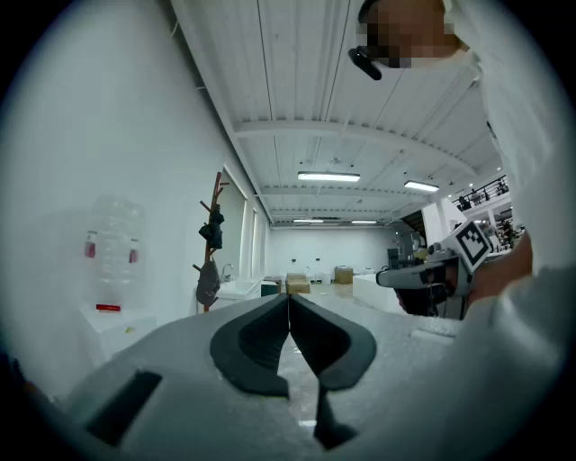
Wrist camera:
Q: How far back from the lens is the coat stand at (216, 212)? A rough figure will do.
A: Looks like 0.8 meters.
Q: Estimate the camera's range to point (245, 190). A rough figure will do.
A: Looks like 2.9 meters.
Q: which is nearer, point (381, 254) or point (185, 267)
A: Point (185, 267) is closer to the camera.
